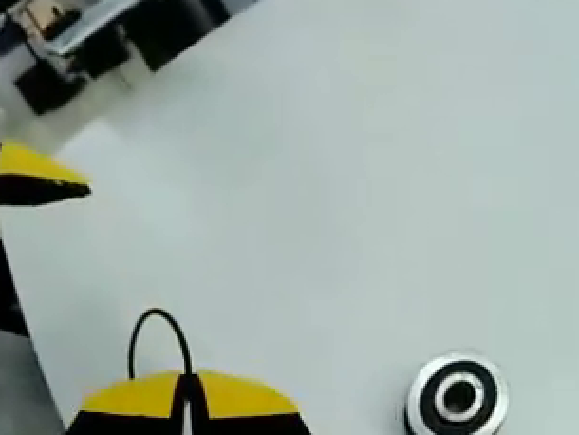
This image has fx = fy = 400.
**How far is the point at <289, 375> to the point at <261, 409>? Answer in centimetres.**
10.1 cm

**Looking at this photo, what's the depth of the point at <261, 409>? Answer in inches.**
3.4 in

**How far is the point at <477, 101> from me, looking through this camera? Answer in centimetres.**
26.6 cm

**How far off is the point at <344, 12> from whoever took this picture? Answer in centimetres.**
45.5 cm

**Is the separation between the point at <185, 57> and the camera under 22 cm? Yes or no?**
No

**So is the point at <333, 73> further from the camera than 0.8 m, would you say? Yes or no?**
No

